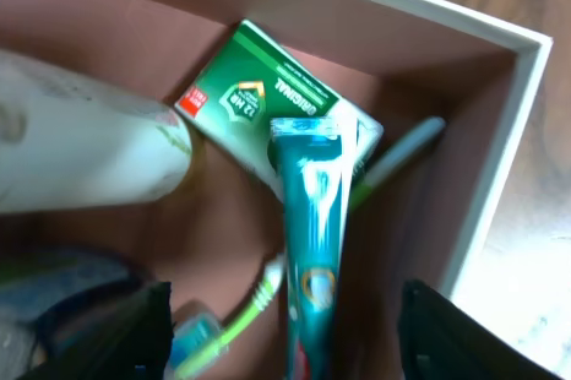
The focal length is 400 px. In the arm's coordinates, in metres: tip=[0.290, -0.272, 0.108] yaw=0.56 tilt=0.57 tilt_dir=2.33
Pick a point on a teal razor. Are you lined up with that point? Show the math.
Teal razor: pixel (313, 221)
Where the gripper would land: (291, 265)
Offset right in the image ≈ 0.008 m
Offset up in the image ≈ 0.016 m
Image right, in the arm's axes = (cos(yaw), sin(yaw)) = (cos(0.56), sin(0.56)) = (0.847, 0.531)
Image up, in the arm's axes = (-sin(yaw), cos(yaw)) = (-0.531, 0.847)
Move = offset right × image right + offset up × image up = 0.008 × (0.847, 0.531) + 0.016 × (-0.531, 0.847) = (-0.002, 0.018) m
New position = tip + move = (0.290, -0.272) + (-0.002, 0.018) = (0.288, -0.254) m
Distance to move = √((-0.002)² + 0.018²) = 0.018 m
Lined up (within 0.02 m)? 0.018 < 0.02, so yes
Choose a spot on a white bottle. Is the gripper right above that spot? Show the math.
White bottle: pixel (53, 148)
Where the gripper would land: (291, 265)
Offset right in the image ≈ -0.058 m
Offset up in the image ≈ 0.036 m
Image right, in the arm's axes = (cos(yaw), sin(yaw)) = (cos(0.56), sin(0.56)) = (0.847, 0.531)
Image up, in the arm's axes = (-sin(yaw), cos(yaw)) = (-0.531, 0.847)
Move = offset right × image right + offset up × image up = -0.058 × (0.847, 0.531) + 0.036 × (-0.531, 0.847) = (-0.068, 0.000) m
New position = tip + move = (0.290, -0.272) + (-0.068, 0.000) = (0.222, -0.272) m
Distance to move = √((-0.068)² + 0.000²) = 0.068 m
Lined up (within 0.02 m)? 0.068 ≥ 0.02, so no
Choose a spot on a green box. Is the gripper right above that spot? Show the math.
Green box: pixel (254, 93)
Where the gripper would land: (291, 265)
Offset right in the image ≈ -0.023 m
Offset up in the image ≈ 0.077 m
Image right, in the arm's axes = (cos(yaw), sin(yaw)) = (cos(0.56), sin(0.56)) = (0.847, 0.531)
Image up, in the arm's axes = (-sin(yaw), cos(yaw)) = (-0.531, 0.847)
Move = offset right × image right + offset up × image up = -0.023 × (0.847, 0.531) + 0.077 × (-0.531, 0.847) = (-0.060, 0.053) m
New position = tip + move = (0.290, -0.272) + (-0.060, 0.053) = (0.230, -0.219) m
Distance to move = √((-0.060)² + 0.053²) = 0.080 m
Lined up (within 0.02 m)? 0.080 ≥ 0.02, so no
